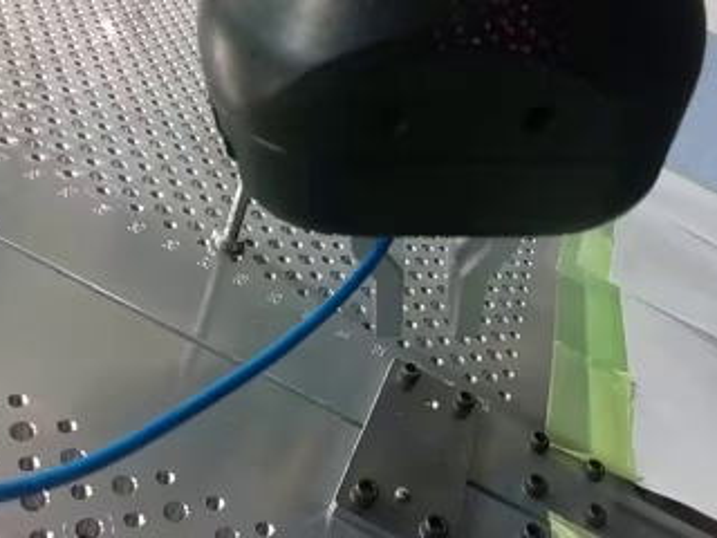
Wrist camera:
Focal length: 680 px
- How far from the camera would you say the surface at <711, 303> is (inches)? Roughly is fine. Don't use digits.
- Twenty-three inches.
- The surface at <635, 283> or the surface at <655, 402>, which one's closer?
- The surface at <655, 402>.
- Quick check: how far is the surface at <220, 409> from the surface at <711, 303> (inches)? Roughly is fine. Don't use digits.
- Eighteen inches.
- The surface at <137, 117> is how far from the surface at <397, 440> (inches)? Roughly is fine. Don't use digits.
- Eleven inches.
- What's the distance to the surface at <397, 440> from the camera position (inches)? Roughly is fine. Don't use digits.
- Twelve inches.
